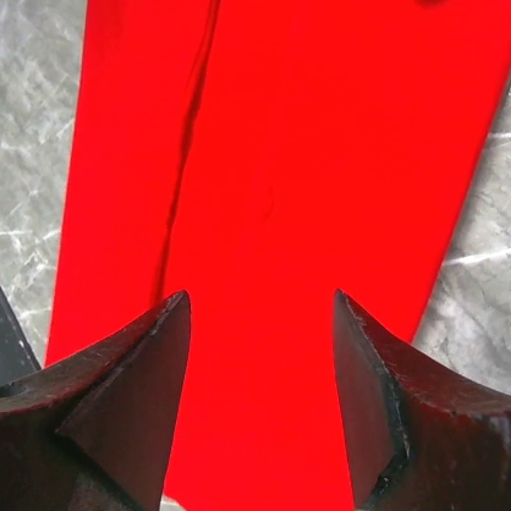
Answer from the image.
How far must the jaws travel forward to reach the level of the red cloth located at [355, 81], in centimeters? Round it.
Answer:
12
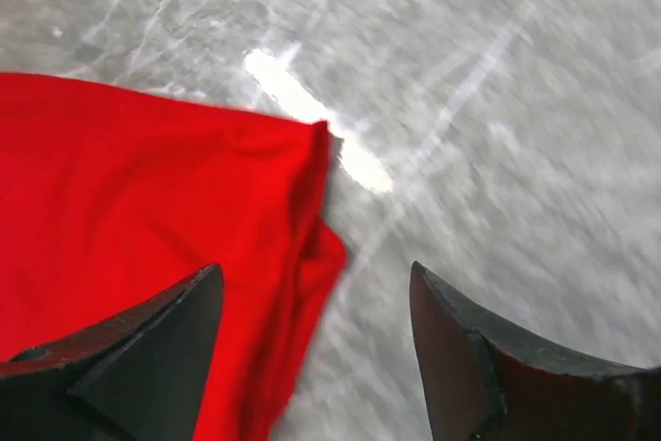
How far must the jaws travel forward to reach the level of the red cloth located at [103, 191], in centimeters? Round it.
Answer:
10
